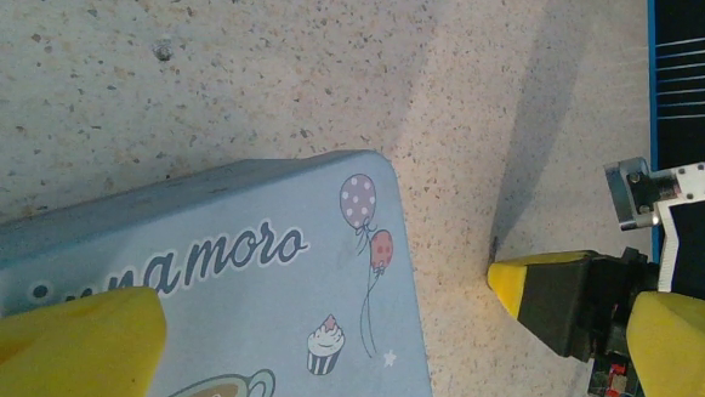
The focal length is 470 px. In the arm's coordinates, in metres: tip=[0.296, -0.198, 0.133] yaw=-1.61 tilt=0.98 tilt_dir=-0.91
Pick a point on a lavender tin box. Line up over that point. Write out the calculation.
Lavender tin box: at (244, 251)
Spot straight below the gripper: (263, 280)
Offset right in the image ≈ -0.006 m
Offset up in the image ≈ 0.008 m
Image right, in the arm's axes = (cos(yaw), sin(yaw)) = (cos(-1.61), sin(-1.61)) = (-0.039, -0.999)
Image up, in the arm's axes = (-sin(yaw), cos(yaw)) = (0.999, -0.039)
Move = offset right * image right + offset up * image up = -0.006 * (-0.039, -0.999) + 0.008 * (0.999, -0.039) = (0.008, 0.006) m
Goal = tip + move = (0.296, -0.198) + (0.008, 0.006) = (0.304, -0.192) m
Length of the move = sqrt(0.008^2 + 0.006^2) = 0.010 m
Already lined up (within 0.02 m)? 0.010 < 0.02, so yes
